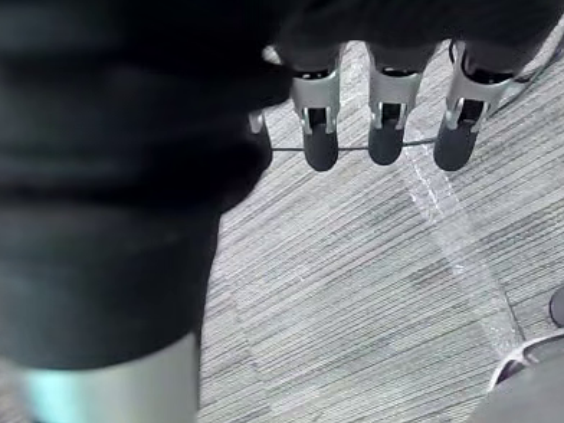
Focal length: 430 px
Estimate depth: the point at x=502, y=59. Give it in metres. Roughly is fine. 0.11 metres
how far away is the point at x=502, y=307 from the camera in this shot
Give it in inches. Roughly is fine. 22 inches
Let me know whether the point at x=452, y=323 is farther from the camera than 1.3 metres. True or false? False
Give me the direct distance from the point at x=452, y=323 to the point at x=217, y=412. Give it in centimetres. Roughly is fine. 46 centimetres
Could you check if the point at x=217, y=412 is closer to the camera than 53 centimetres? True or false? False
